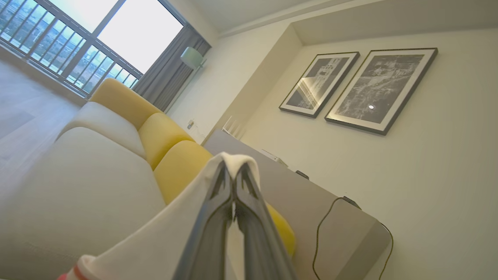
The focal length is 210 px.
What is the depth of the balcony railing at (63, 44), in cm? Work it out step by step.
Actual size: about 82.6 cm
Edges: (46, 71), (78, 24)
Size in pixels = sqrt((78 - 46)^2 + (71 - 24)^2) = 57 px
Depth = focal length * actual size / size in pixels = 210 * 82.6 / 57 = 304.3 cm
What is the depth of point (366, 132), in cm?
127.7
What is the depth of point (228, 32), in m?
3.470
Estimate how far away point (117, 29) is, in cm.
327.4
